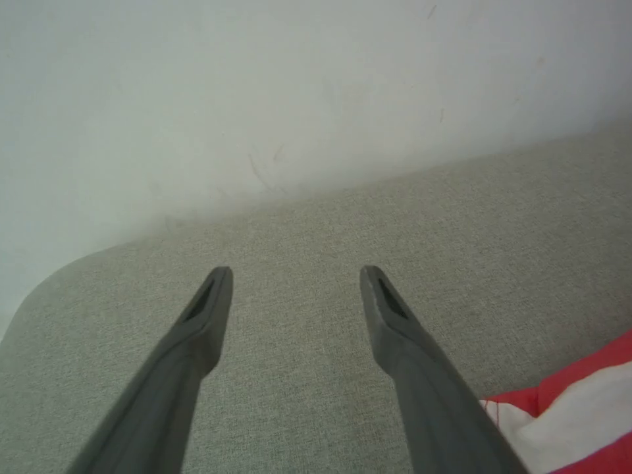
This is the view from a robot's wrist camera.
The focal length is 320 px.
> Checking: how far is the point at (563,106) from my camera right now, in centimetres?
44.8 centimetres
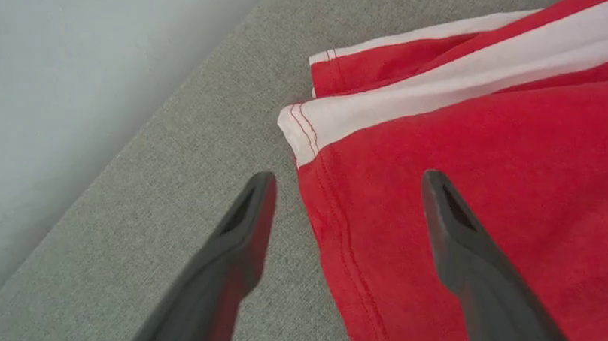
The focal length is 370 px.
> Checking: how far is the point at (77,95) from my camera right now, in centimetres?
32.1 centimetres
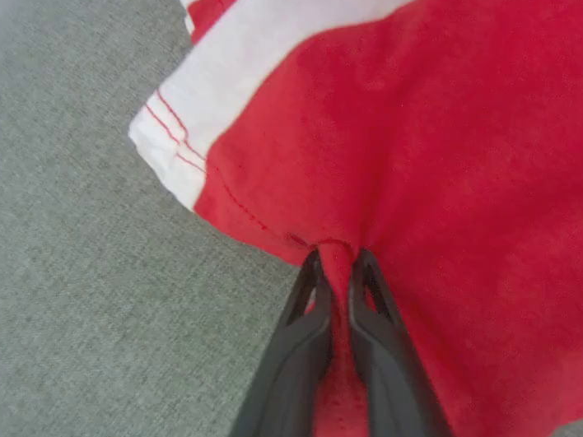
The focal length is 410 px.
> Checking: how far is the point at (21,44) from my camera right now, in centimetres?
18.9 centimetres
